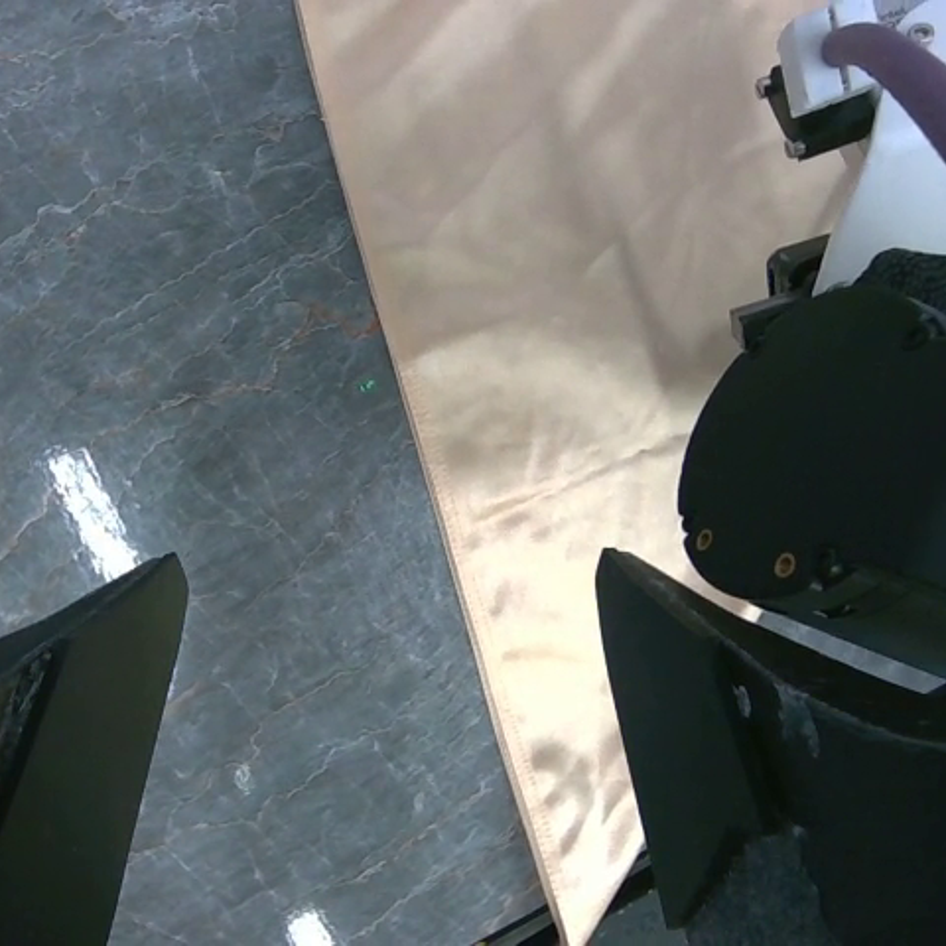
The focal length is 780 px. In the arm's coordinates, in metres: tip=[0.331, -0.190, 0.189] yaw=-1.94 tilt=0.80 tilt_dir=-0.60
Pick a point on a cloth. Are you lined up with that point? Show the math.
Cloth: at (572, 186)
Spot straight below the gripper: (296, 477)
Error right in the image ≈ 0.120 m
Error up in the image ≈ 0.123 m
Image right, in the arm's axes = (cos(yaw), sin(yaw)) = (cos(-1.94), sin(-1.94)) = (-0.361, -0.933)
Image up, in the arm's axes = (-sin(yaw), cos(yaw)) = (0.933, -0.361)
Move = error right × image right + error up × image up = 0.120 × (-0.361, -0.933) + 0.123 × (0.933, -0.361) = (0.071, -0.156) m
New position = tip + move = (0.331, -0.190) + (0.071, -0.156) = (0.402, -0.346) m
Distance to move = √(0.071² + (-0.156)²) = 0.171 m
Lined up (within 0.02 m)? 0.171 ≥ 0.02, so no
